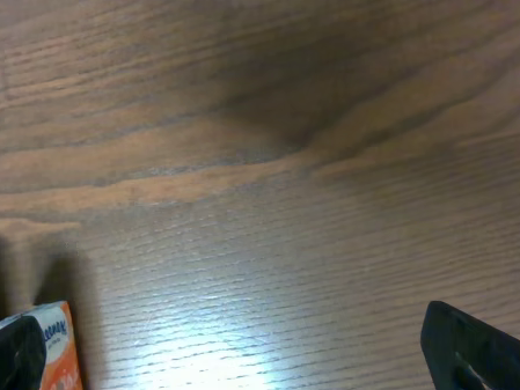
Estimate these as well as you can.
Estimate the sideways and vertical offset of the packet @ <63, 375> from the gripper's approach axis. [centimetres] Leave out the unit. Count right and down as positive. [-8.8, 9.9]
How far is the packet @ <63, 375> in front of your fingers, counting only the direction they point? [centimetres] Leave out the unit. 7.5
